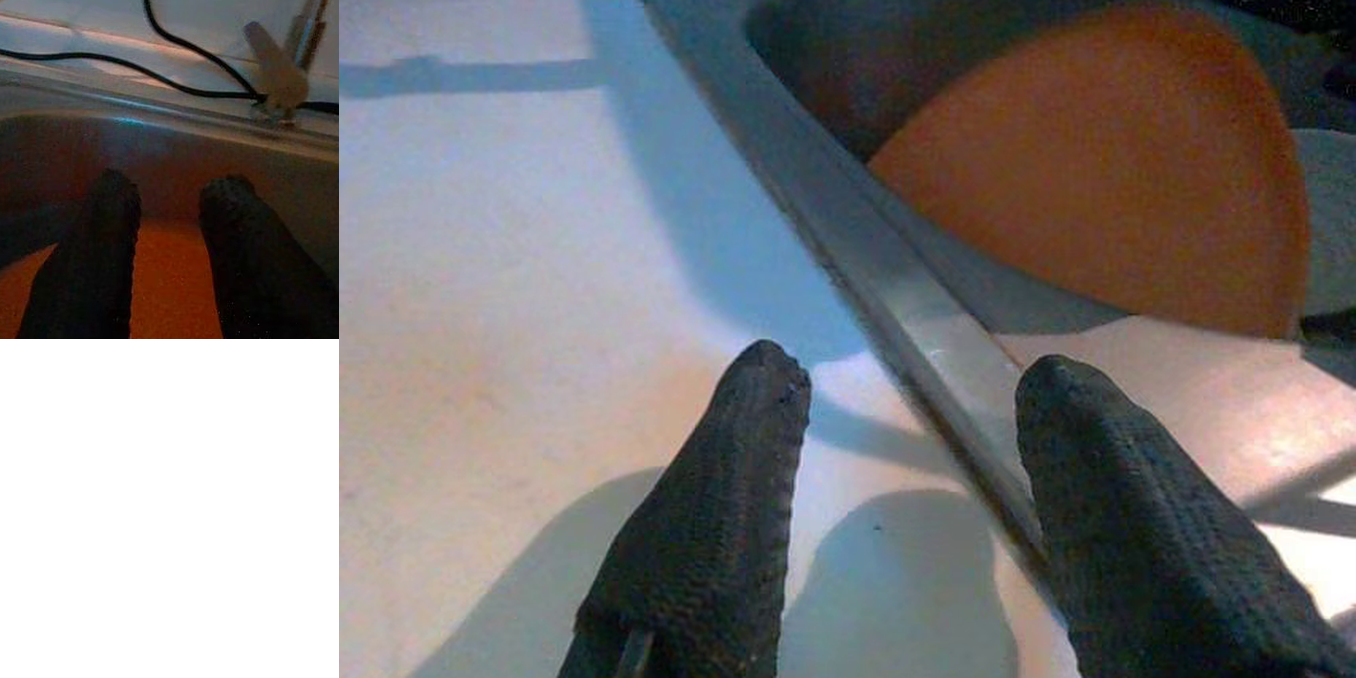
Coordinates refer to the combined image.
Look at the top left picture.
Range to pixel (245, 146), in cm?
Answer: 29.6 cm.
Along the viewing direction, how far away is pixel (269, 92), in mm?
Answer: 303 mm.
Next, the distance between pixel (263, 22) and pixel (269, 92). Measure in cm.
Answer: 8.9 cm.
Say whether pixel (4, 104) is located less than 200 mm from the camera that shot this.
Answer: No.
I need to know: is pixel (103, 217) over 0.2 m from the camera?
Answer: No.
